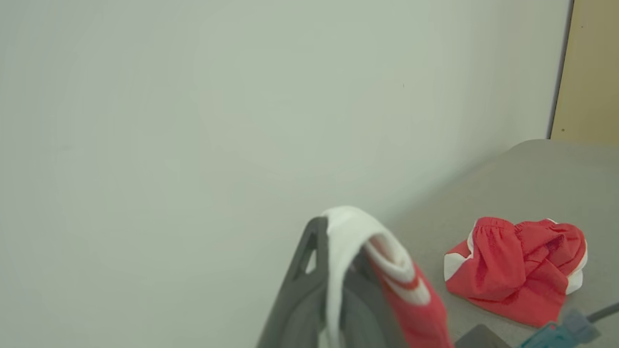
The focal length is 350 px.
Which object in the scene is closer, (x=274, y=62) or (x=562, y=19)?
(x=274, y=62)

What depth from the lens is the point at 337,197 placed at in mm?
709

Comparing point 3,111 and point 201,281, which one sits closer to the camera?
point 3,111

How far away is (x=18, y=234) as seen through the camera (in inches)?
15.05

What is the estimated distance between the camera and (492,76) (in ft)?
3.47

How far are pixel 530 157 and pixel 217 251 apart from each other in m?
0.88

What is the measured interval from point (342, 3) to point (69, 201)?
496 mm

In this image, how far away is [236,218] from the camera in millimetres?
564

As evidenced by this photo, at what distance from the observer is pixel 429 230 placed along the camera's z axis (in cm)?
62.8

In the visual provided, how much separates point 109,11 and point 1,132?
164 mm

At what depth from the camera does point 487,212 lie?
2.171ft

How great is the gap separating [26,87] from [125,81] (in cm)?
9.3

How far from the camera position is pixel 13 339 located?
0.40 metres

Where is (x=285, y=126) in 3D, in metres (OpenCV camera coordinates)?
(-0.038, -0.078, 0.581)

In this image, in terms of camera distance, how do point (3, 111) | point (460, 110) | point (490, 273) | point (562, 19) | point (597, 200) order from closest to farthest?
point (3, 111), point (490, 273), point (597, 200), point (460, 110), point (562, 19)

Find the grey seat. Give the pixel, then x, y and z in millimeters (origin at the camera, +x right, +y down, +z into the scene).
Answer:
(607, 174), at (721, 1, 776)

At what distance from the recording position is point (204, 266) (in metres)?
0.55

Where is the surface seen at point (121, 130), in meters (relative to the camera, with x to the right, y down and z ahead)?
(-0.220, -0.051, 0.427)
